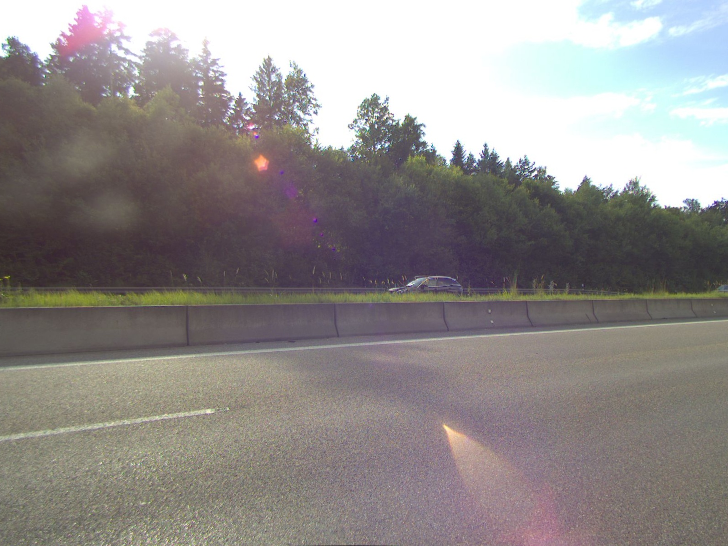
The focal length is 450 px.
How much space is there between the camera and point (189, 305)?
30.9ft

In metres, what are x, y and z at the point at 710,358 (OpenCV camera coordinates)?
(6.54, 1.56, 8.62)

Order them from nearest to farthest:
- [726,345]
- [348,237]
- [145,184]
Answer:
[726,345], [145,184], [348,237]

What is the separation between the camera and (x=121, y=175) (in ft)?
85.7

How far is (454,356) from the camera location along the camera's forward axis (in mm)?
8284

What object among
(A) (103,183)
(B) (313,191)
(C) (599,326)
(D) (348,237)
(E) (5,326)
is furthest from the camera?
(D) (348,237)

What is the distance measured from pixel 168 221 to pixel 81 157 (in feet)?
19.2

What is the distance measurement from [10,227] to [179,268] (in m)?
9.34

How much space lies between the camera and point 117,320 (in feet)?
28.6

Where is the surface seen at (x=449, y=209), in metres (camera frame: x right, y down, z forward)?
(8.50, -6.14, 45.11)

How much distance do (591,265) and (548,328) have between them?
4447 centimetres

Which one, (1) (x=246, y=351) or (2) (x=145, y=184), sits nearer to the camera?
(1) (x=246, y=351)

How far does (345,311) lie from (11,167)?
22999mm

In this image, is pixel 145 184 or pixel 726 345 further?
pixel 145 184

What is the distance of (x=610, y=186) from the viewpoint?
241 feet

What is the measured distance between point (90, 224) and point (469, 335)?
2469 cm

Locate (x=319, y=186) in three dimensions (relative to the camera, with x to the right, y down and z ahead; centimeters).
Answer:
(-351, -649, 3484)

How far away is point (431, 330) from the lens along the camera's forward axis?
11966 millimetres

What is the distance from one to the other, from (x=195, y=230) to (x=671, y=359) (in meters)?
27.7

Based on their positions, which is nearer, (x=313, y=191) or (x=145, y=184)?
(x=145, y=184)

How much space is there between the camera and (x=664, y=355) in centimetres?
886

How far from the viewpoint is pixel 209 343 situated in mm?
9191

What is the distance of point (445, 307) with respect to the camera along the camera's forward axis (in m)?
13.1
